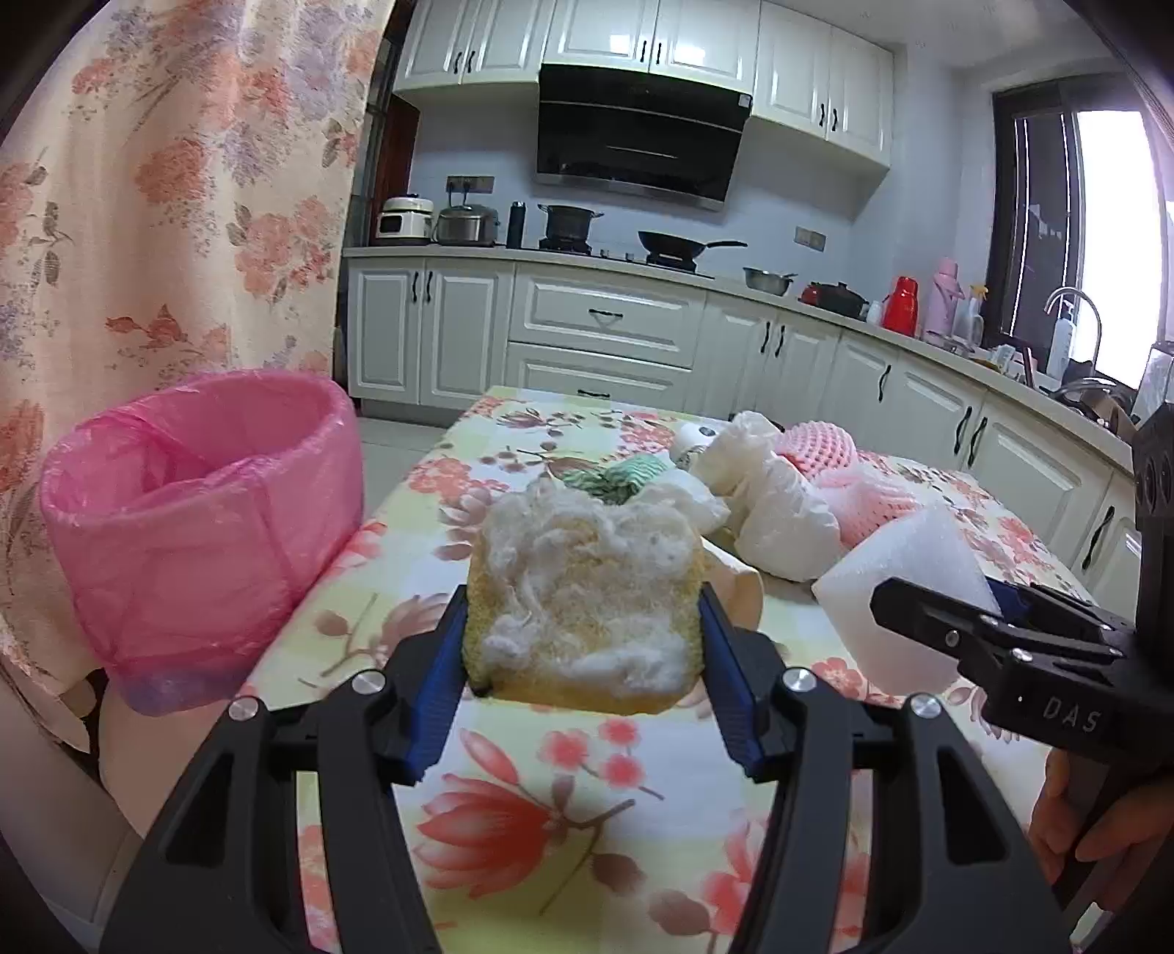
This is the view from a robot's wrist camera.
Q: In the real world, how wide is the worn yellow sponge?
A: approximately 2.2 inches
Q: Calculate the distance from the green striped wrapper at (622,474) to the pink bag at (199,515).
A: approximately 10.3 inches
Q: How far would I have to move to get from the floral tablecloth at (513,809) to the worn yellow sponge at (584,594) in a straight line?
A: approximately 4.1 inches
